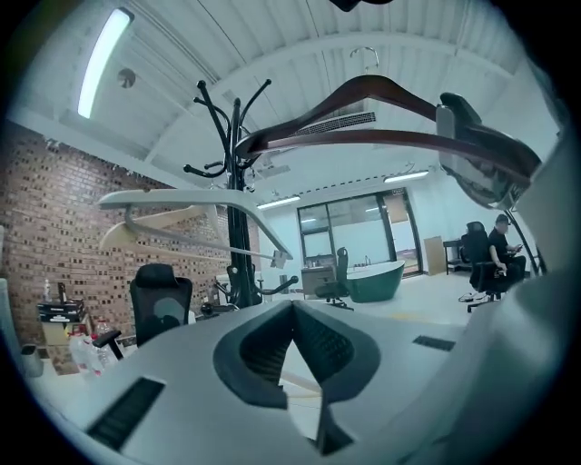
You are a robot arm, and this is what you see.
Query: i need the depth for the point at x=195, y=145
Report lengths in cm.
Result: 208.6 cm
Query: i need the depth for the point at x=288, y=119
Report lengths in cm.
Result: 195.6 cm
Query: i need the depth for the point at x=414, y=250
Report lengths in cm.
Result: 384.8 cm
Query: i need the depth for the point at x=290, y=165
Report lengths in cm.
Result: 263.1 cm
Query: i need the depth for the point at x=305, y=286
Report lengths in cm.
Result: 383.8 cm
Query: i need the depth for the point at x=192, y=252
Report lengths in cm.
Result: 270.5 cm
